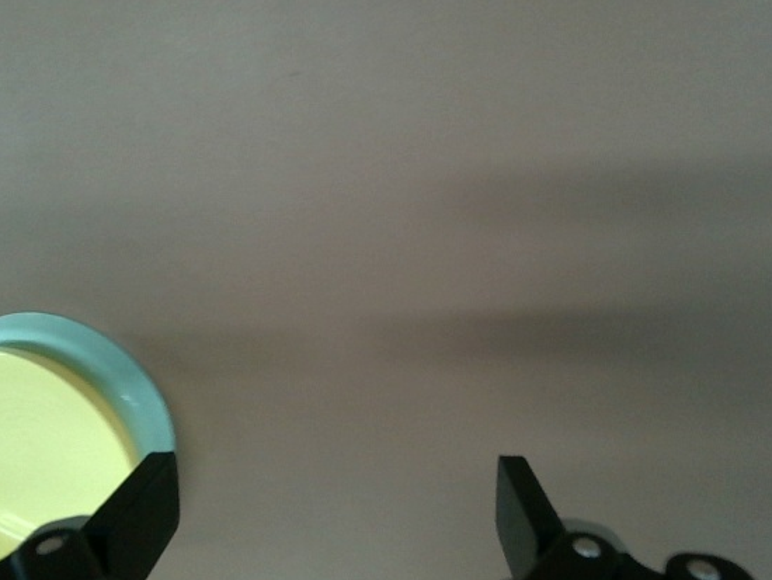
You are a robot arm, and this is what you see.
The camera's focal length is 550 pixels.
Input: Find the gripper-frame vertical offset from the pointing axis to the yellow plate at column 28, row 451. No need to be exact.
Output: down: 9 centimeters
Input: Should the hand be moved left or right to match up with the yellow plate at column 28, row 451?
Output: left
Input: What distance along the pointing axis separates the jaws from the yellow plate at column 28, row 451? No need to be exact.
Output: roughly 21 centimeters
